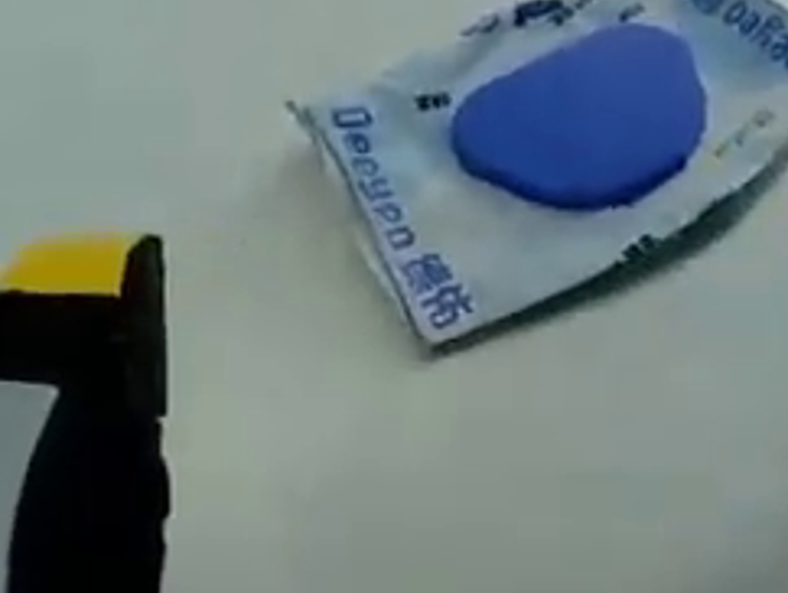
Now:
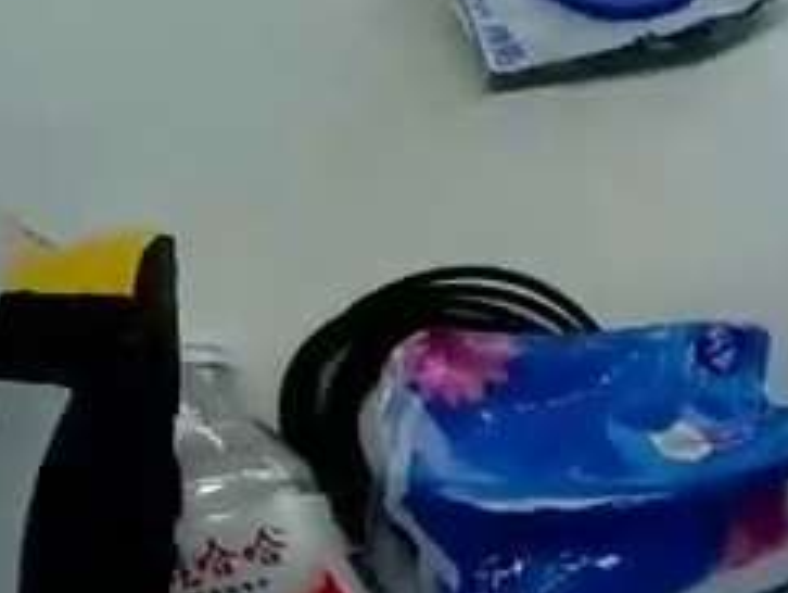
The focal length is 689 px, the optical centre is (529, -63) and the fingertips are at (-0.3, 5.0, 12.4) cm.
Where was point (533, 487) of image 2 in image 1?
out of view
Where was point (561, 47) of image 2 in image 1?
[520, 281]
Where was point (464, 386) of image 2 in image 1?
out of view
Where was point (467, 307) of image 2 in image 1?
out of view
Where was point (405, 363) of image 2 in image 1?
out of view
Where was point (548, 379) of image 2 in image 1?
out of view
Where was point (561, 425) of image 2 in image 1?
out of view
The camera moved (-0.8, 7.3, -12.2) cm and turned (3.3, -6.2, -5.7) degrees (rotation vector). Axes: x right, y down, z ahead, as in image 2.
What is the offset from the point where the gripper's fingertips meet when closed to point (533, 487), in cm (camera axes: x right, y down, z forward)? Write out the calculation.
Match in image 1: out of view, so can't triangulate
Estimated depth ≈ 13.0 cm
Right of the camera ≈ 0.1 cm
Down from the camera ≈ 13.6 cm
Offset = (right, down, depth) − fingertips = (0.1, 13.6, 13.0) − (-0.3, 5.0, 12.4) = (0.4, 8.6, 0.6) cm
If I closed now, would that point be between the fingertips? no
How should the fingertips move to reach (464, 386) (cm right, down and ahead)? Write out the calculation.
Match in image 1: out of view, so can't triangulate
Estimated depth ≈ 16.9 cm
Right of the camera ≈ -1.9 cm
Down from the camera ≈ 13.1 cm
Offset = (right, down, depth) − fingertips = (-1.9, 13.1, 16.9) − (-0.3, 5.0, 12.4) = (-1.6, 8.1, 4.5) cm
If I closed now, would that point be between the fingertips? no
